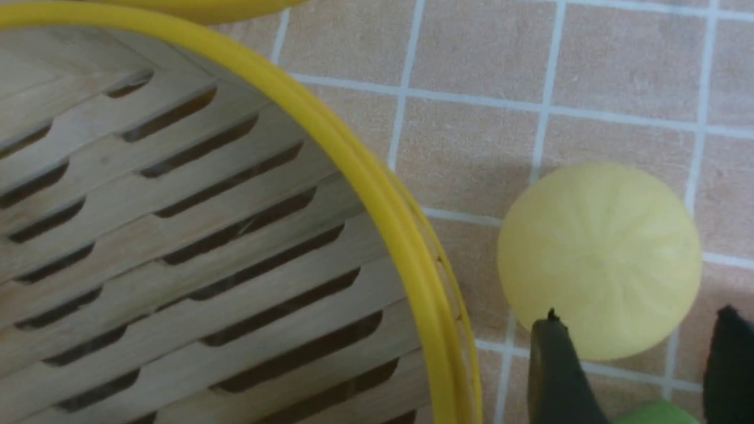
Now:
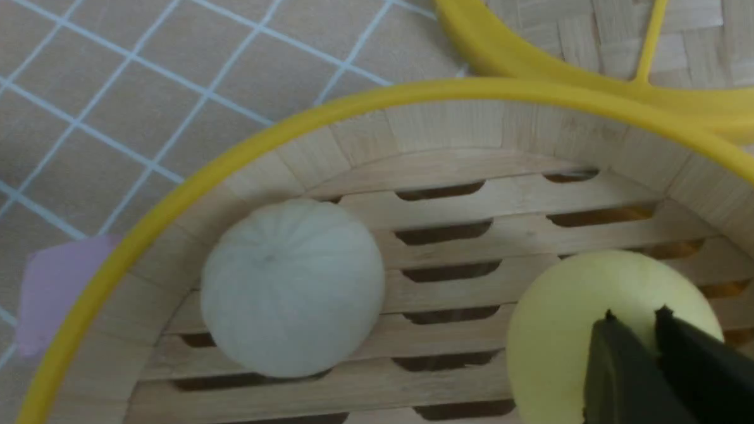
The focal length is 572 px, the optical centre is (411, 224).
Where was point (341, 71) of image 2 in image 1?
out of view
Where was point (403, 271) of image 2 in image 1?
[6, 238]
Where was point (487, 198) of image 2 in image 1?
[58, 137]
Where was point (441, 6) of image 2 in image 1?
out of view
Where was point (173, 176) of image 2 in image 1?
out of view
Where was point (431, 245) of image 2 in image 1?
[20, 203]
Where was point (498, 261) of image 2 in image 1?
[83, 198]
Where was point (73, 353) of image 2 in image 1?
out of view
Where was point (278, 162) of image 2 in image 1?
out of view
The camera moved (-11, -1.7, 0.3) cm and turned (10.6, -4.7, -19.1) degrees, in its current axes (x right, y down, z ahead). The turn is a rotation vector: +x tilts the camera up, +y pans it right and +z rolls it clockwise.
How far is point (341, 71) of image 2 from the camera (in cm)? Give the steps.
In image 1: out of view, so can't triangulate
Depth ≈ 25.4 cm
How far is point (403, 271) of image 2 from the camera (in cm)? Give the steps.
In image 1: (6, 238)
Lens distortion: small
Without the rotation = (6, 238) rotated by (-10.6, 4.7, 19.1) degrees = (72, 220)
Disparity in x = 72 − 403 = -331 px
Pixels from centre = 72 − 411 = -339 px
Depth = (focal length × move right − pixels from centre × move ahead) / disparity = (572 × (-11) − (-339) × 0.3) / (-331) = (-6292 − (-101.7)) / (-331) = -6190.3 / (-331) = 18.7 cm
